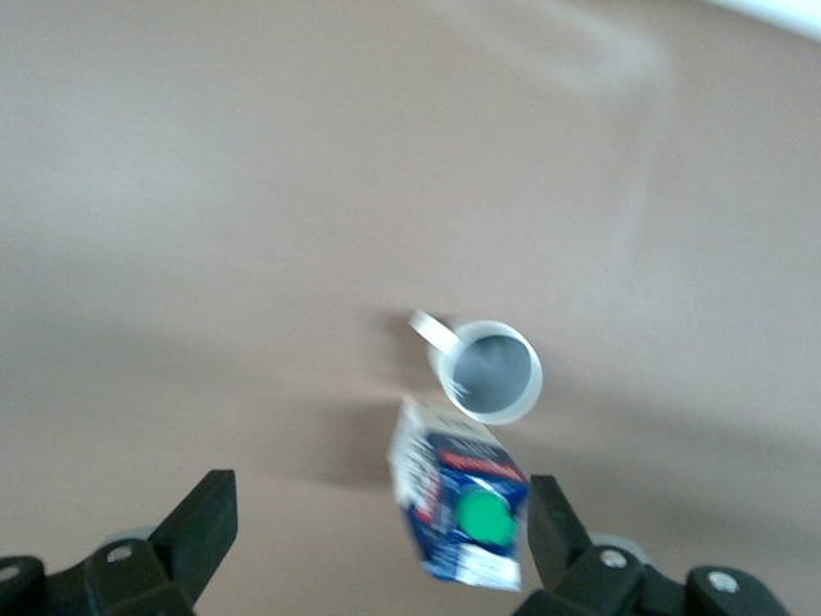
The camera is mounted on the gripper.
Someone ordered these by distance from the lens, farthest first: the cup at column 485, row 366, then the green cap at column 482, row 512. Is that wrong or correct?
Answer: correct
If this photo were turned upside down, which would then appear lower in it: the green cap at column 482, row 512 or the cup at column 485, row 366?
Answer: the cup
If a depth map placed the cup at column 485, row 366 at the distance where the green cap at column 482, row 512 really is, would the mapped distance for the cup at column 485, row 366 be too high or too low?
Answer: too low
